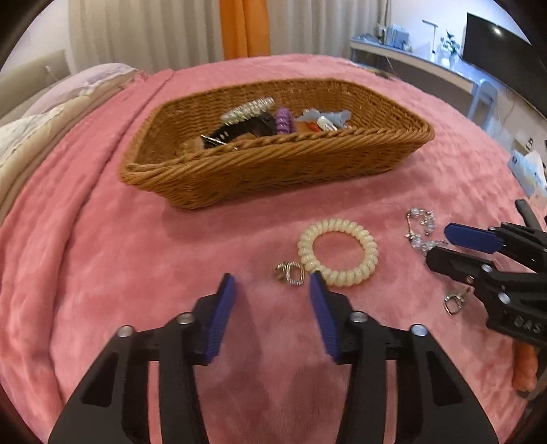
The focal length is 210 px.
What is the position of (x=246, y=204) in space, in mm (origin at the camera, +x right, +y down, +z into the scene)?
(-22, -18, 169)

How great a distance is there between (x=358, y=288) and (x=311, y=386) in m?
0.07

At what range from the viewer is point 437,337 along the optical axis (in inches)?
3.57

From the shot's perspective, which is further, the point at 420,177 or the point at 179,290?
the point at 420,177

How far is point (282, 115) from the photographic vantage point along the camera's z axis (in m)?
0.15

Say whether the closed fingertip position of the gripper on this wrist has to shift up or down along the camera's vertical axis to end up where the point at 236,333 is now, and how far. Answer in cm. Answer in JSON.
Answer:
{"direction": "down", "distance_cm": 2.6}

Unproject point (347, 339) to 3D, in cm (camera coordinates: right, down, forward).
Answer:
(2.8, 4.2, 6.7)

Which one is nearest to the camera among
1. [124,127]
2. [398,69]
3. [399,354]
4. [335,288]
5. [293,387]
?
[399,354]

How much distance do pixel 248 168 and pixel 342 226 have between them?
3.08 inches

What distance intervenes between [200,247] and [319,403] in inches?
5.00

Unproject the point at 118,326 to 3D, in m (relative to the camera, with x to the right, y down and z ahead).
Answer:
(-0.105, 0.068, 0.102)

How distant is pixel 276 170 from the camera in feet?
0.50

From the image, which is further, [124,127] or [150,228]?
[124,127]

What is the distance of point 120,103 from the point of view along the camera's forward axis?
48.8cm

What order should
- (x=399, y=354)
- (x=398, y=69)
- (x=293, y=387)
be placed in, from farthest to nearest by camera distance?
(x=398, y=69), (x=293, y=387), (x=399, y=354)

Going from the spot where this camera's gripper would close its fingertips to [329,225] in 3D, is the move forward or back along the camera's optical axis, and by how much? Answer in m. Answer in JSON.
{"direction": "forward", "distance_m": 0.019}

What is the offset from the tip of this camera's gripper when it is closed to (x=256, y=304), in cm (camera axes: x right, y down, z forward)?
(-1.0, 1.2, -1.3)

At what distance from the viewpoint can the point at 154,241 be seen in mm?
147

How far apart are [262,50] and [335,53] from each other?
0.75m

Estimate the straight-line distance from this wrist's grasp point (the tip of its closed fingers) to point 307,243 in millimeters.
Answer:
34

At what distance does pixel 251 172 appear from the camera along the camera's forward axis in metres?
0.14

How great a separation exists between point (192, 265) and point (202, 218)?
4.2 cm

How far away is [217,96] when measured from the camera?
23.0 cm

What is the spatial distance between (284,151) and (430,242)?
134mm

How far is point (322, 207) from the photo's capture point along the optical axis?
6.50 inches

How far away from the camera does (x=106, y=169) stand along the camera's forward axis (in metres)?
0.23
